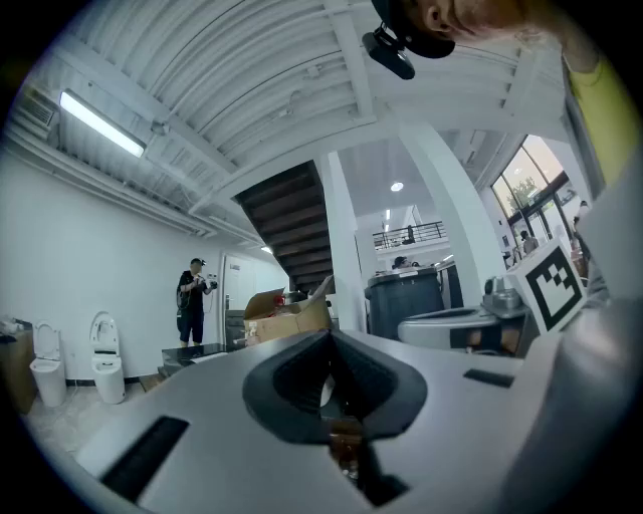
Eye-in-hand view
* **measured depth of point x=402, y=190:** 5.87 m
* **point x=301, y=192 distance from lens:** 2.04 m
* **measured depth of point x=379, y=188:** 5.69 m
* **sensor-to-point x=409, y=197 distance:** 6.35 m
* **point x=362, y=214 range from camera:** 7.28 m
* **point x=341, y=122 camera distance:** 1.23 m
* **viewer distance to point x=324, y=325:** 1.14 m
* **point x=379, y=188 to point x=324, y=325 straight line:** 6.08 m
